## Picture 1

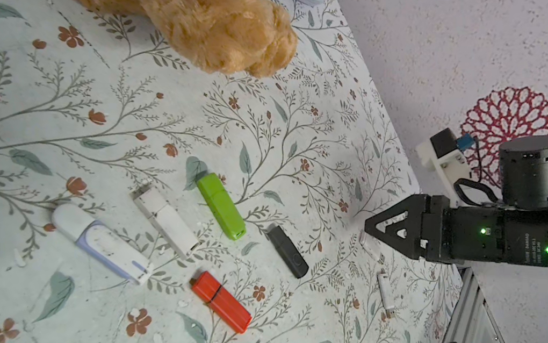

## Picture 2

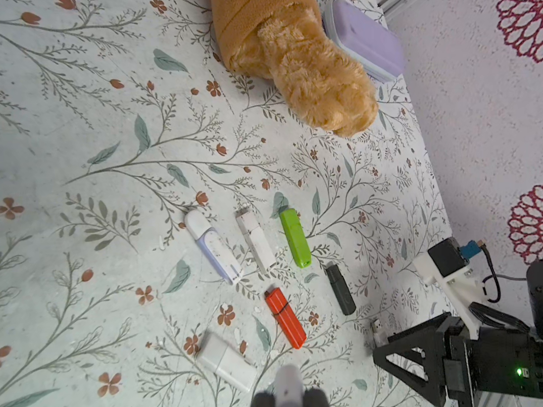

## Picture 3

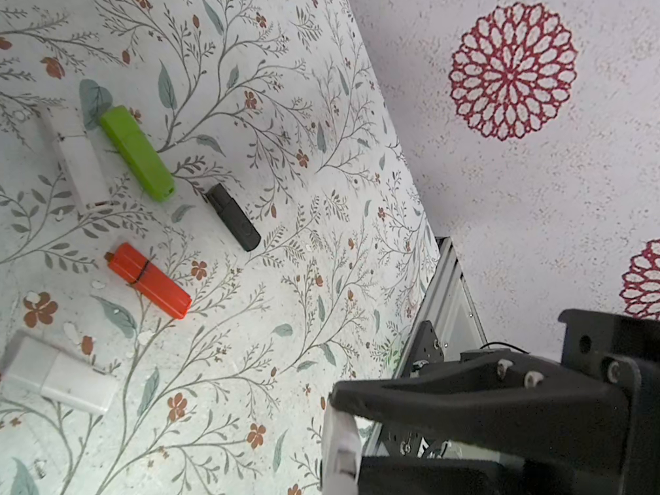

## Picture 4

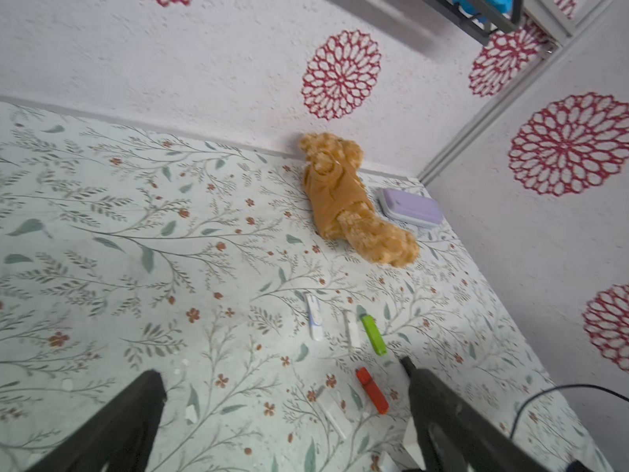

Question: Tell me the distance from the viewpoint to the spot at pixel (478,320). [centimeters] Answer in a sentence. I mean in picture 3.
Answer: Along the camera's viewing axis, the spot at pixel (478,320) is 85.3 cm out.

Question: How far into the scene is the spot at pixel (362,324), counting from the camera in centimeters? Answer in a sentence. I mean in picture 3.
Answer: The distance between the lens and the spot at pixel (362,324) is 48.5 cm.

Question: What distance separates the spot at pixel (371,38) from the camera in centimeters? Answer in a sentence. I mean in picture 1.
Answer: Relative to the camera, the spot at pixel (371,38) sits at a depth of 72.4 cm.

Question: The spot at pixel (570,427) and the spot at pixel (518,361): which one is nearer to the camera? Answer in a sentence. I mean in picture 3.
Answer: Comparing the spot at pixel (570,427) and the spot at pixel (518,361), the smaller distance from the camera belongs to the spot at pixel (570,427).

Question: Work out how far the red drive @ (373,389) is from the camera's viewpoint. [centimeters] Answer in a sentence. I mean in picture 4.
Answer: Measured from the camera, the red drive @ (373,389) is 38.7 cm away.

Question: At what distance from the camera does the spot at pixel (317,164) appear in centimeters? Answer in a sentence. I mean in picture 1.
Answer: Relative to the camera, the spot at pixel (317,164) sits at a depth of 46.8 cm.

